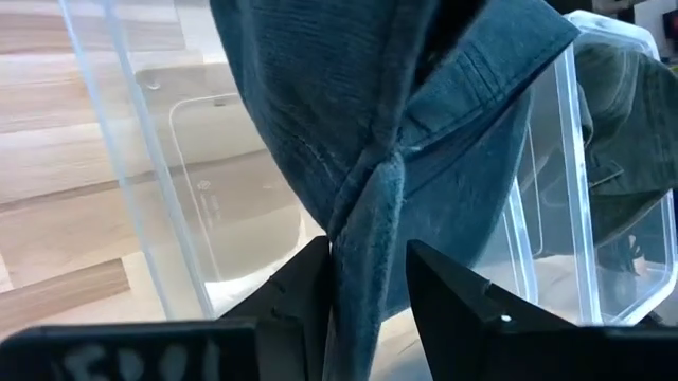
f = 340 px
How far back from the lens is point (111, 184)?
From the lens, point (111, 184) is about 23.0 centimeters away.
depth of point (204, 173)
Along the camera's viewing axis, point (204, 173) is 26.2 centimeters out.
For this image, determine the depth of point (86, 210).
By my estimate, point (86, 210) is 22.2 centimeters from the camera.
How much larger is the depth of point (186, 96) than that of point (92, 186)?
The depth of point (186, 96) exceeds that of point (92, 186) by 3.5 centimeters.
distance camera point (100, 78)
Seen from the camera, point (100, 78) lies at a depth of 23.0 centimeters.
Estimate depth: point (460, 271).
The distance between the lens and point (460, 271) is 8.1 centimeters.
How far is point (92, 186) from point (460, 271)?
The estimated distance from point (460, 271) to point (92, 186) is 24.1 centimeters.
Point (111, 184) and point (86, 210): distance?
Measured point to point, point (111, 184) and point (86, 210) are 2.2 centimeters apart.
